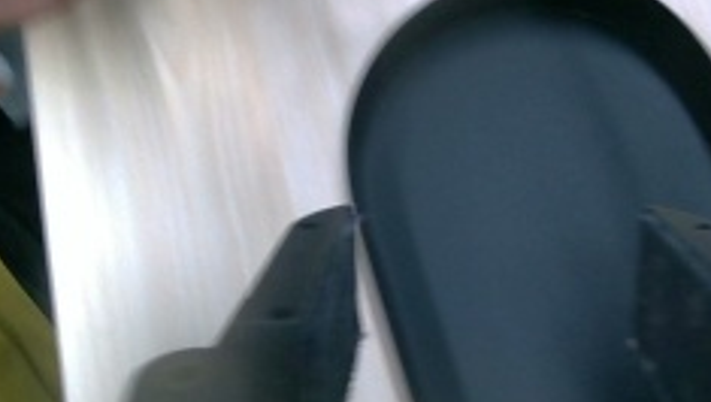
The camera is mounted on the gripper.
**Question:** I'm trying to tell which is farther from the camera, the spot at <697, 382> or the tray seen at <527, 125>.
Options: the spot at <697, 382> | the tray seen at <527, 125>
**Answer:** the tray seen at <527, 125>

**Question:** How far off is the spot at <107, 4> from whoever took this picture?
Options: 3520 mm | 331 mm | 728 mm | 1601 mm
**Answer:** 331 mm

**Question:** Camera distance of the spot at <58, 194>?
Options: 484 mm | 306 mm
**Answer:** 306 mm

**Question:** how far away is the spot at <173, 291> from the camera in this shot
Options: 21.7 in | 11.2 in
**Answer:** 11.2 in

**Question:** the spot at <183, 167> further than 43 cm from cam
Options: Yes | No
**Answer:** No

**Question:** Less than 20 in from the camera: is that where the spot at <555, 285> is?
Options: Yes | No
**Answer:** Yes

